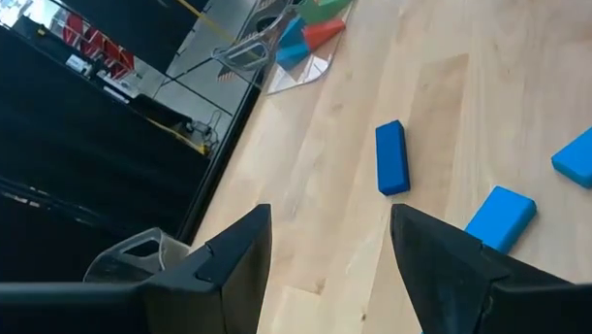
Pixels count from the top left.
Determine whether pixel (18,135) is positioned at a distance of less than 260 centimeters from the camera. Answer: yes
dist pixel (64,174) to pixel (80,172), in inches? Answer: 2.1 inches
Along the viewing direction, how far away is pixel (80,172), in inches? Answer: 48.9 inches
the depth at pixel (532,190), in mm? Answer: 211 millimeters
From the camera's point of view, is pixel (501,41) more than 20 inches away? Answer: no
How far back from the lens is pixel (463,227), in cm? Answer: 22.8 centimeters
